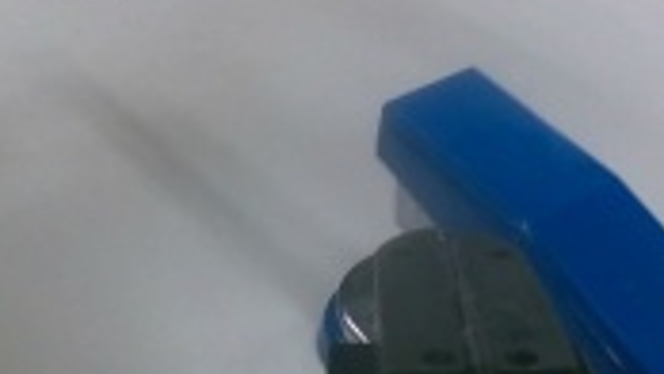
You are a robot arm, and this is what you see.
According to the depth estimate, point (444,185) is 14.4 centimeters from the camera.
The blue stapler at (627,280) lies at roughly 12.6 centimeters from the camera.
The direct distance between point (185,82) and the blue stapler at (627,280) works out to 18.0 centimeters.
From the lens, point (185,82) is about 27.3 centimeters away.
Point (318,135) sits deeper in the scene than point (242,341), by 5.9 centimeters.
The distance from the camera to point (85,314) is 19.7 centimeters.
